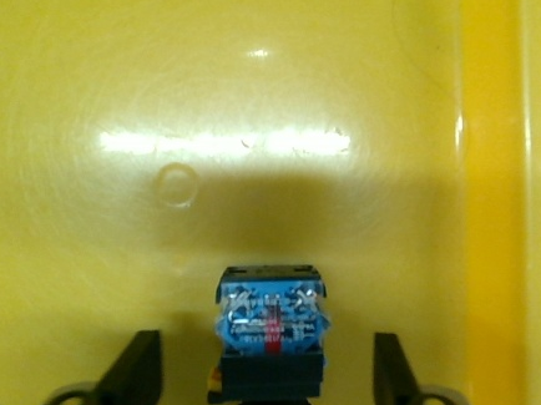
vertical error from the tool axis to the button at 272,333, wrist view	1.2 centimetres up
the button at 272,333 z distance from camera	15.2 centimetres
